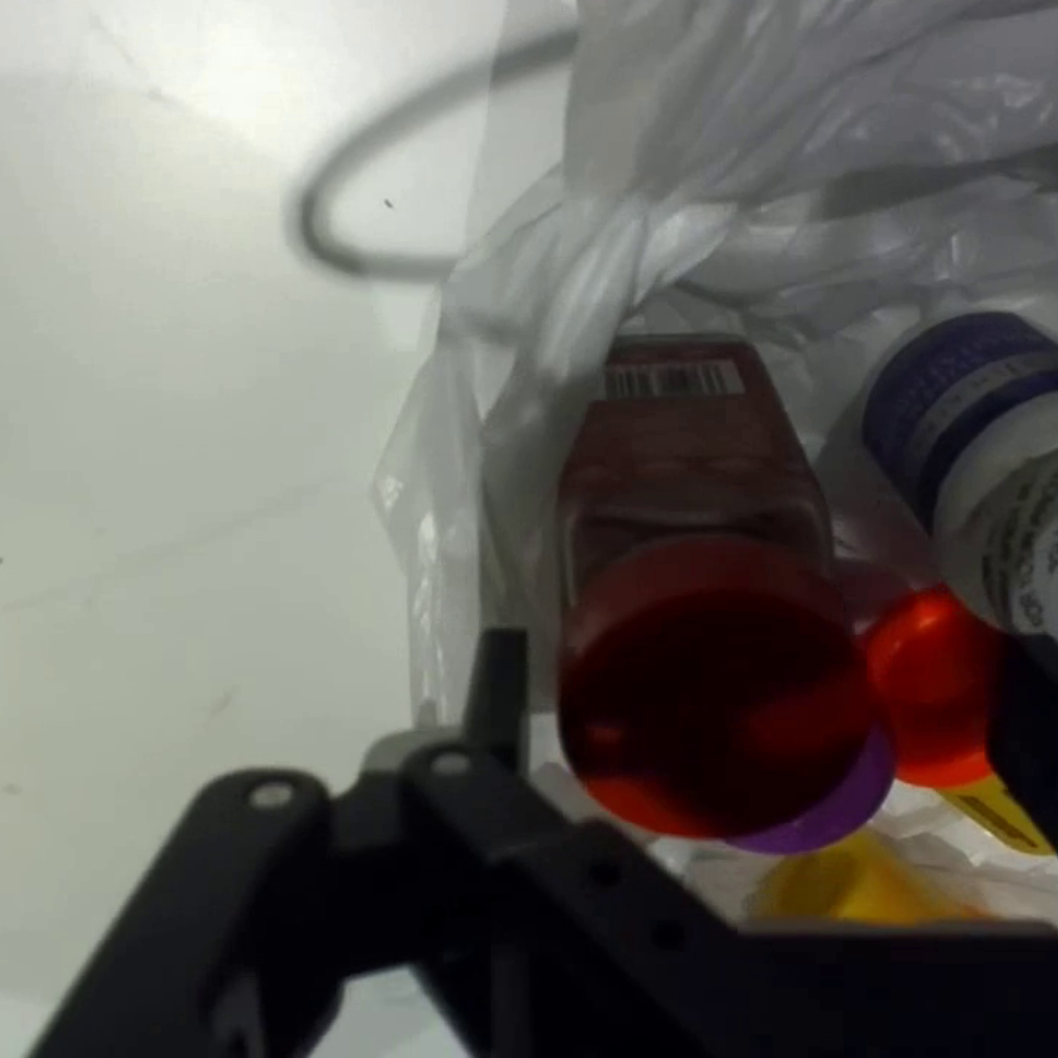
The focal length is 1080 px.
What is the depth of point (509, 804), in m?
0.112
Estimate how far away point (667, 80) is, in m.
0.190
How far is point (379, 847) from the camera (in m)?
0.113
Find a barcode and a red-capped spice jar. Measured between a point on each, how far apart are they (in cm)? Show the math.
Barcode: pixel (709, 376), depth: about 20.2 cm
Red-capped spice jar: pixel (714, 707), depth: about 14.8 cm
Difference in the image plane: about 5.4 cm
Depth difference = 20.2 - 14.8 = 5.4 cm
Straight-line distance = sqrt(difference in the image plane^2 + depth difference^2) = sqrt(5.4^2 + 5.4^2) = 7.6 cm
